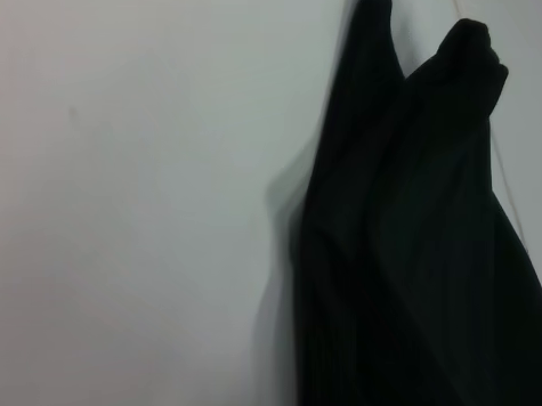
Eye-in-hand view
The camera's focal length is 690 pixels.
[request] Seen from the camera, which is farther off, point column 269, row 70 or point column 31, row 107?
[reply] point column 269, row 70
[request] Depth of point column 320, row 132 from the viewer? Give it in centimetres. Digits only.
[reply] 21.8
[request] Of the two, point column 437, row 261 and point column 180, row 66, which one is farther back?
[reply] point column 437, row 261
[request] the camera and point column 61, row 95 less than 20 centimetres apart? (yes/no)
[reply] yes
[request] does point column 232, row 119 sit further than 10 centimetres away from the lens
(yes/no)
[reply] yes
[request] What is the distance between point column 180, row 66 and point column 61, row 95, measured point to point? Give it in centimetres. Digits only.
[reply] 3.8
